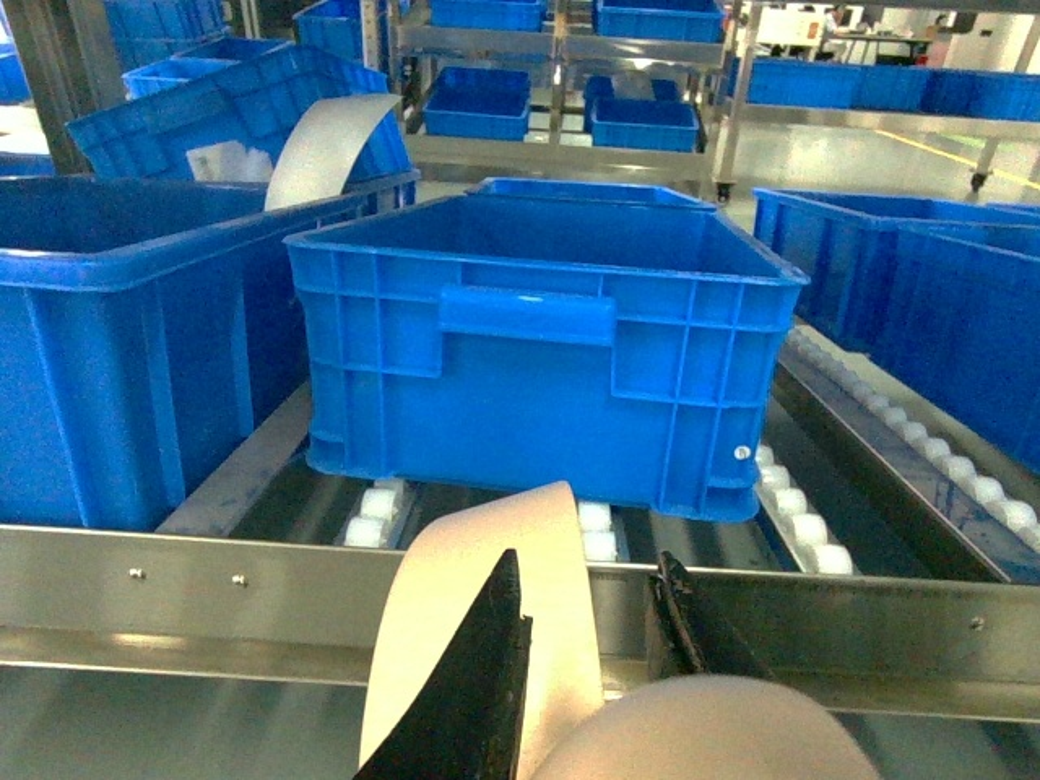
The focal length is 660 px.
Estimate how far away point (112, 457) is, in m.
0.35
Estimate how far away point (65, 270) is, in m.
0.29
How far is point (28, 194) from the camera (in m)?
0.65
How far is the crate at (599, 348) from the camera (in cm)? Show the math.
Actual span ~ 28.9 cm
Opposite edges: (305, 311), (773, 370)
Span in the image = sqrt((773 - 305)**2 + (370 - 311)**2) = 472 px
Distance from the camera = focal length * actual span / span in the image = 660 * 28.9 / 472 = 40.4 cm
